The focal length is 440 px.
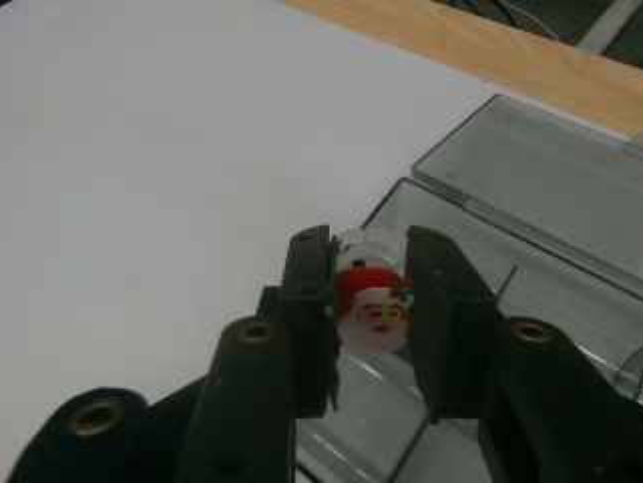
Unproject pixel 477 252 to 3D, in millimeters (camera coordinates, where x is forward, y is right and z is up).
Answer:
(209, 75, -5)

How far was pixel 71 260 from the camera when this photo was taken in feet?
0.79

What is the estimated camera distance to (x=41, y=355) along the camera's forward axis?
0.21m

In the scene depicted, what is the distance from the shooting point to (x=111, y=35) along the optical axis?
0.35 metres

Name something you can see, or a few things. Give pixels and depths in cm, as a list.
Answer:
- small Santa-face trinket (374, 308): 8.6 cm

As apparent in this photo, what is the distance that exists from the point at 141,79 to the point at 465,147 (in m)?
0.23

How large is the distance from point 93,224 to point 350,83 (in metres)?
0.19

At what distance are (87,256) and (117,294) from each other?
3.3 cm

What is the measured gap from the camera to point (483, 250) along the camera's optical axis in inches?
8.11

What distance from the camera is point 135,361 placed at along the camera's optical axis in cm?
20.9

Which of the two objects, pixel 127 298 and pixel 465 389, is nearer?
pixel 465 389

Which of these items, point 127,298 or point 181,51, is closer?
point 127,298

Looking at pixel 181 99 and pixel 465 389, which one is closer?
pixel 465 389

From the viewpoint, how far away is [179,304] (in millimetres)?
223

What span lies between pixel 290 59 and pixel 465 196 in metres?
0.19

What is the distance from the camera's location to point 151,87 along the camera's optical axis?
0.31m

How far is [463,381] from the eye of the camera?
73mm

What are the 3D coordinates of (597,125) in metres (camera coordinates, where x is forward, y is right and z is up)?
(0.270, 0.173, 0.072)
